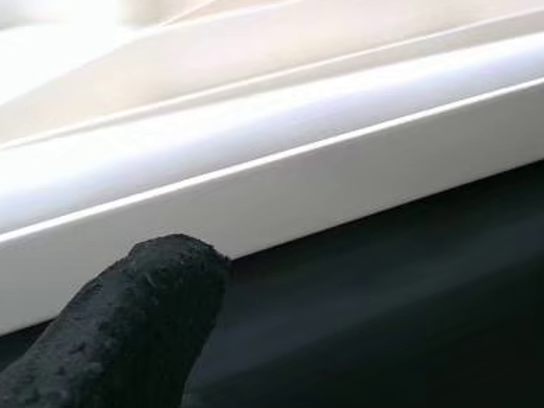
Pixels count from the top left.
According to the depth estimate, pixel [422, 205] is 19 cm from the camera.
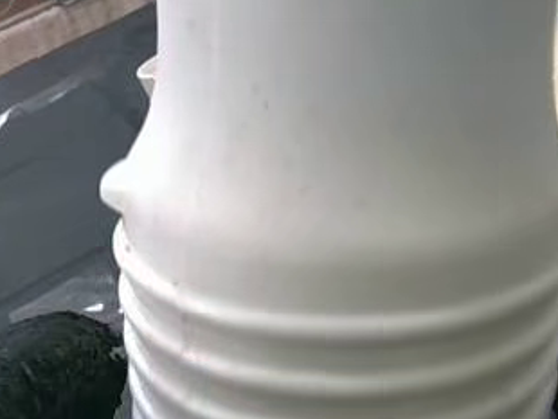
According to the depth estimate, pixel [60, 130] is 59 cm from the camera.
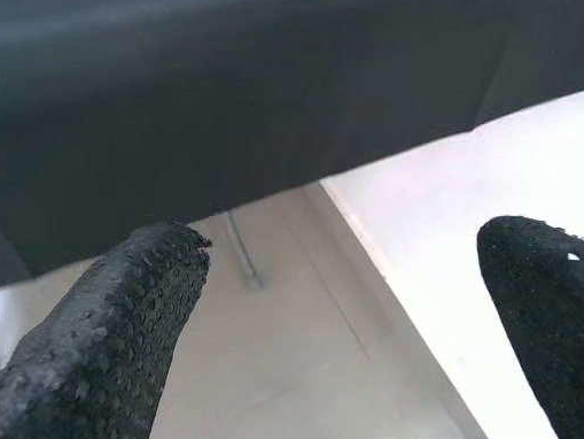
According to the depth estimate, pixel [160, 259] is 8 cm from the camera.
